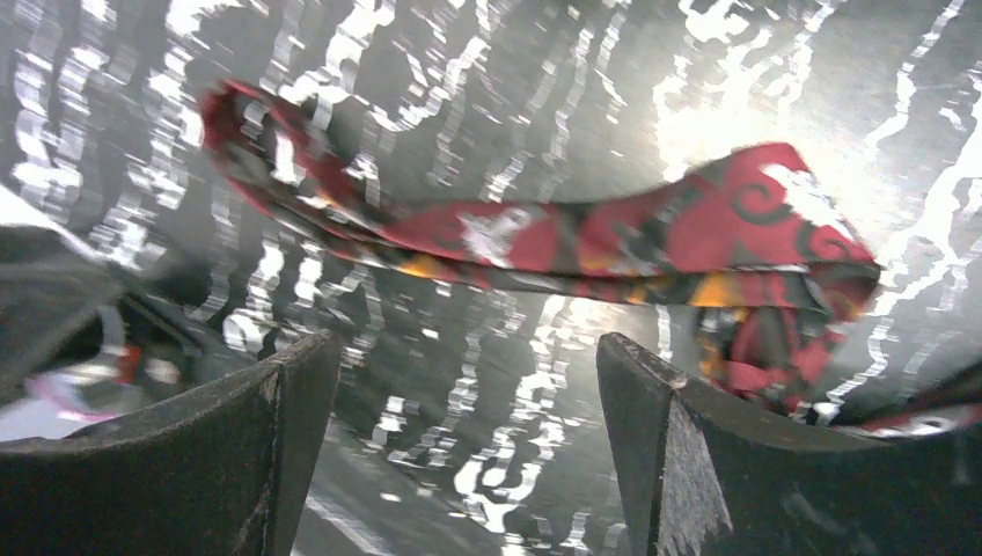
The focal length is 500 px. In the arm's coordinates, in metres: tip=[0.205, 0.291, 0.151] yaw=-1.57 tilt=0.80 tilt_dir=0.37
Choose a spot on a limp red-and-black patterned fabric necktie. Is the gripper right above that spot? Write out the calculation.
Limp red-and-black patterned fabric necktie: pixel (731, 242)
Where the gripper would land: (555, 286)
Error right in the picture ~ 0.081 m
Error up in the picture ~ 0.025 m
Picture right, in the arm's axes = (cos(yaw), sin(yaw)) = (cos(-1.57), sin(-1.57)) = (0.001, -1.000)
Picture up, in the arm's axes = (-sin(yaw), cos(yaw)) = (1.000, 0.001)
Move = error right * picture right + error up * picture up = 0.081 * (0.001, -1.000) + 0.025 * (1.000, 0.001) = (0.025, -0.081) m
New position = tip + move = (0.205, 0.291) + (0.025, -0.081) = (0.230, 0.210) m
Length of the move = sqrt(0.025**2 + (-0.081)**2) = 0.085 m
Lined up (within 0.02 m)? 0.085 >= 0.02, so no
